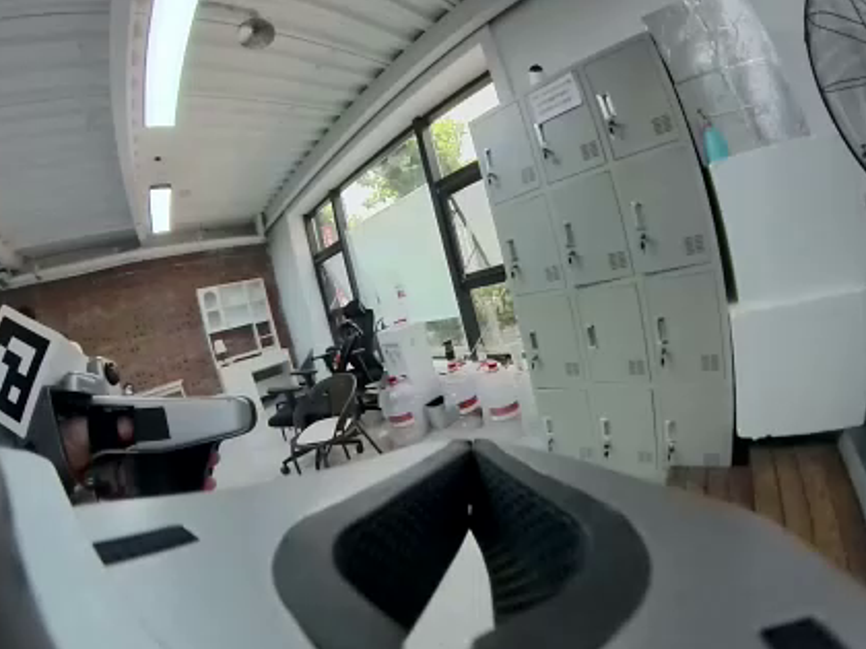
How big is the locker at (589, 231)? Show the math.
Real size ≈ 41.3 cm
Edge pixels: (576, 180), (601, 278)
Size in pixels = √((601 - 576)² + (278 - 180)²) = 101 px
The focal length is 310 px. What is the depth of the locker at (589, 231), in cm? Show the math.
Distance = focal length × real size / size in pixels = 310 × 41.3 / 101 = 126.8 cm
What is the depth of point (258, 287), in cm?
429.2
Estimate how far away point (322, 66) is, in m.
1.893
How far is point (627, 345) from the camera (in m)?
1.193
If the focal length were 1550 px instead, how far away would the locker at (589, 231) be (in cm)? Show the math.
Distance = focal length × real size / size in pixels = 1550 × 41.3 / 101 = 633.8 cm
